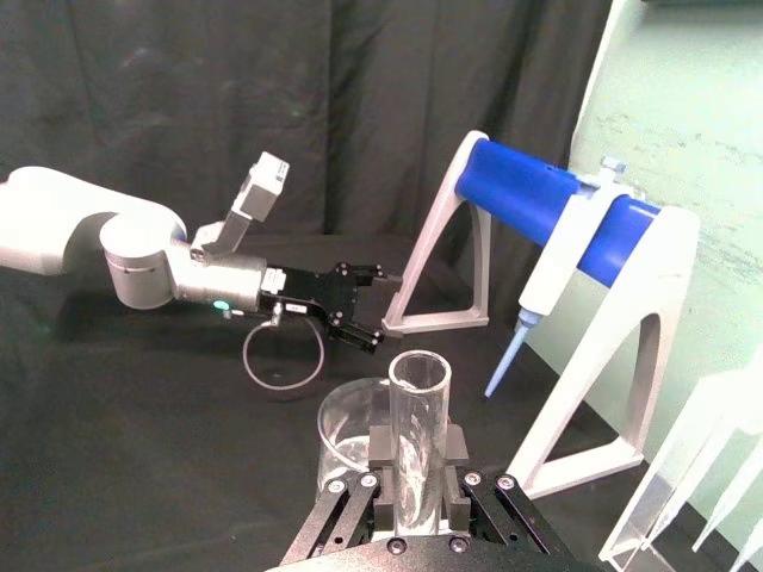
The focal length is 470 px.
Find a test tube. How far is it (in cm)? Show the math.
Pixel: (417, 445)
Edge pixels: (391, 443), (446, 443)
Apparent span = 446 - 391 = 55 px
Actual span: about 1.6 cm
Distance = focal length * actual span / apparent span = 470 * 1.6 / 55 = 13.7 cm
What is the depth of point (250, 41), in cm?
73.8
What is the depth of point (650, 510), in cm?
35.5
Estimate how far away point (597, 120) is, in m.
0.898
